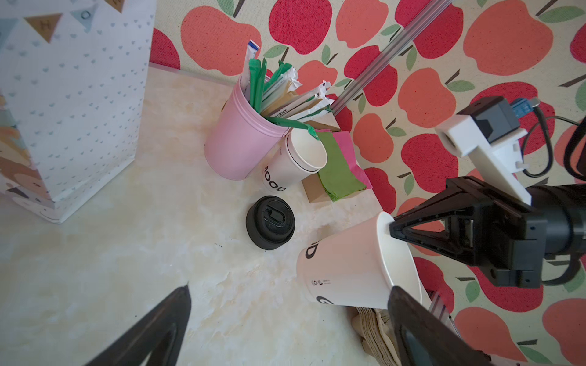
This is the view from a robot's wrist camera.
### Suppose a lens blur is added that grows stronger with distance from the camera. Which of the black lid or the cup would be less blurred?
the cup

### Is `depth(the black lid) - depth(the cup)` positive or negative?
positive

